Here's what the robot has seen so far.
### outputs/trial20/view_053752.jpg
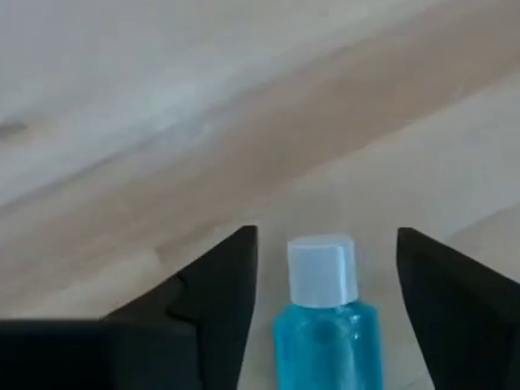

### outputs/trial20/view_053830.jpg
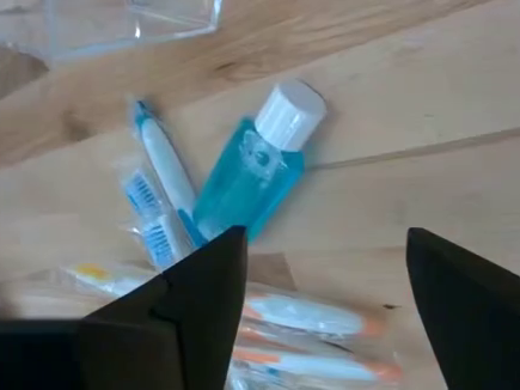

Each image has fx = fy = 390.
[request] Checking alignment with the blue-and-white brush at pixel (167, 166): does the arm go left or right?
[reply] left
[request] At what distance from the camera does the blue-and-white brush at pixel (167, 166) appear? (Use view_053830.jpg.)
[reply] 20.9cm
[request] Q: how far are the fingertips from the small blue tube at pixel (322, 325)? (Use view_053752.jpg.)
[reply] 3.0cm
